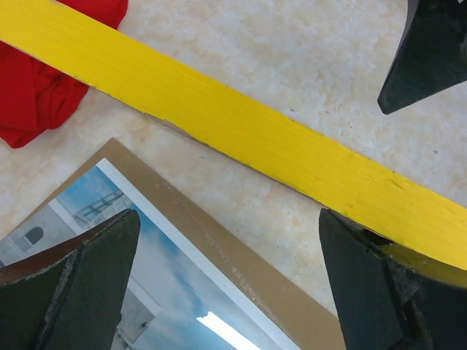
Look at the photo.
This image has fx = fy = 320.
[request] Check whether the cloth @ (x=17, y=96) sits less than 20 cm away from the jaw tips.
[reply] Nope
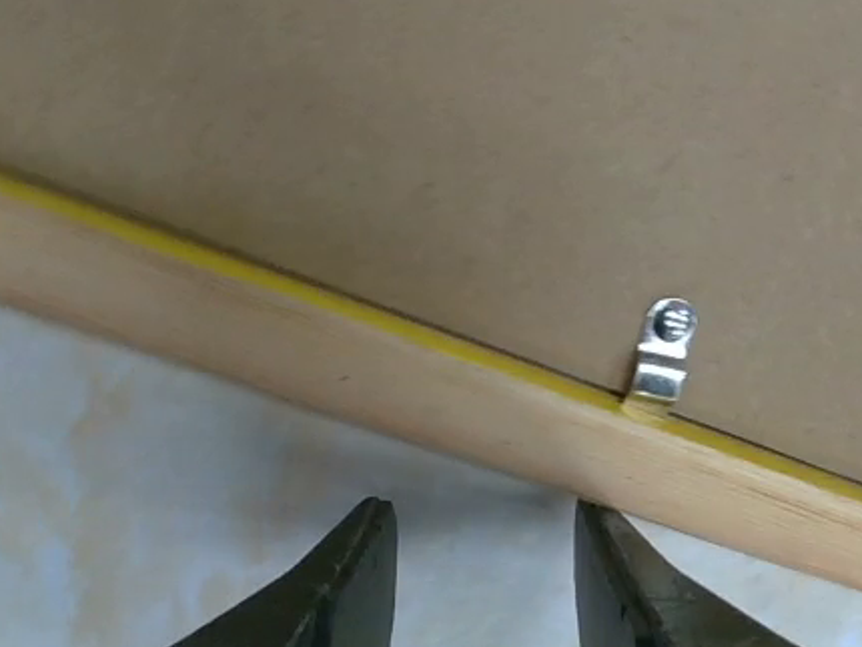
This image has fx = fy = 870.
[request] Check whether the small metal clip sits less than 9 cm away from the jaw tips.
[reply] Yep
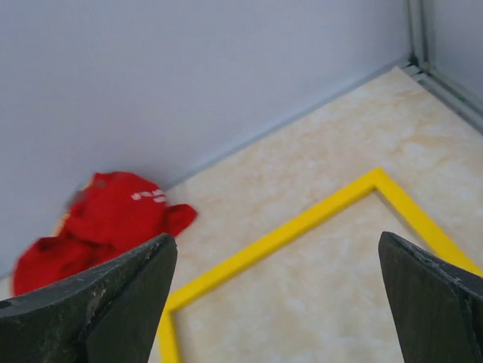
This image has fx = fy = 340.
[request] Check whether the cloth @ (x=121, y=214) sits less than 60 cm away from the jaw tips.
[reply] Yep
